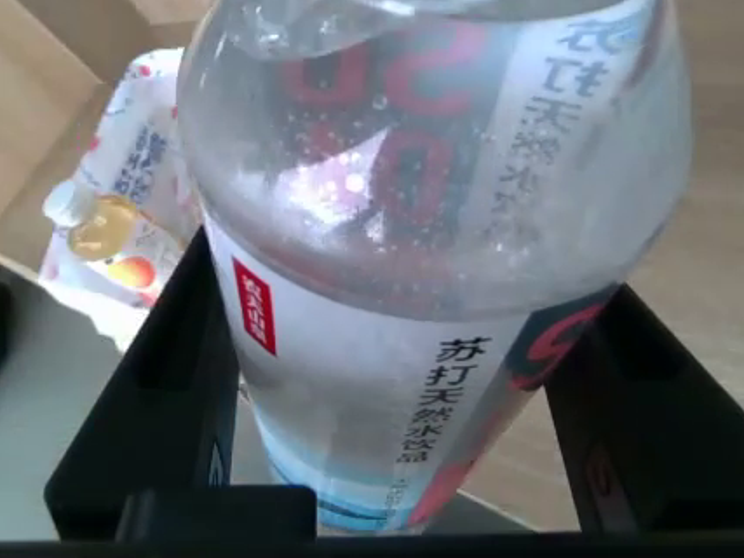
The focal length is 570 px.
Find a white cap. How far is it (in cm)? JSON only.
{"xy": [74, 199], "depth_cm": 47.6}
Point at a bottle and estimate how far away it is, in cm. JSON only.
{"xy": [115, 238], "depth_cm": 50.0}
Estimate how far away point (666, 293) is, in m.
0.410
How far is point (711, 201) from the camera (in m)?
0.437
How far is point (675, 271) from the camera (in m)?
0.418
